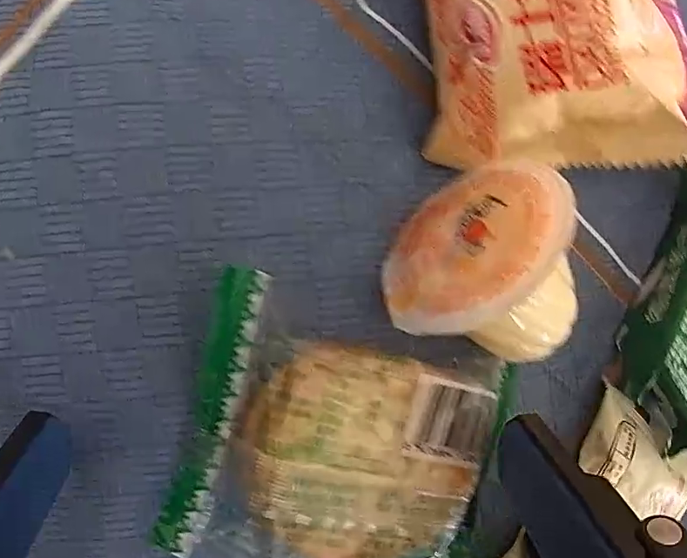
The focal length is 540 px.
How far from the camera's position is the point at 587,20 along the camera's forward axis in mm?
99

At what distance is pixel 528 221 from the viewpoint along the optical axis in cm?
10.8

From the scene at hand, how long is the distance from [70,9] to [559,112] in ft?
0.394

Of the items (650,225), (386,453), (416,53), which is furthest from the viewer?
(650,225)

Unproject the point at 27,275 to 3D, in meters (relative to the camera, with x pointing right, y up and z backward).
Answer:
(-0.070, 0.001, -0.105)

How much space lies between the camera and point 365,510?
0.348 ft

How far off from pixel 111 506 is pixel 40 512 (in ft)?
0.084

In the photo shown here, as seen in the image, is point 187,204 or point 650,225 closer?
point 187,204

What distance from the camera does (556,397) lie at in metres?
0.145

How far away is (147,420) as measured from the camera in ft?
0.368

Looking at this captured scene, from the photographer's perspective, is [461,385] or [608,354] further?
[608,354]

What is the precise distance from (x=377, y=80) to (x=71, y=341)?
0.323 ft

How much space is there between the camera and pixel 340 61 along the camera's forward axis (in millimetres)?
129

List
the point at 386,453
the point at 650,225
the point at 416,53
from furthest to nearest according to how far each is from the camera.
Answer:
the point at 650,225 → the point at 416,53 → the point at 386,453

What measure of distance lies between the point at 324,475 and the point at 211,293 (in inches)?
1.86

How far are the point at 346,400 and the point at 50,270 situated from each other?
7.1 centimetres

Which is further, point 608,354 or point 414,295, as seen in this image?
point 608,354

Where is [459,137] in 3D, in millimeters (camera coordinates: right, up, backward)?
(29, 34, -125)

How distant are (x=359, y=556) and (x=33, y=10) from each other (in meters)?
0.152

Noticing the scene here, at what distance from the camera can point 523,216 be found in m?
0.110

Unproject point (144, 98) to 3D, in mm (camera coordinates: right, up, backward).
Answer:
(-46, 42, -114)

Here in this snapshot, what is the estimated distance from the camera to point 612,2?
0.316 ft

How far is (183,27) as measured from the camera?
117mm
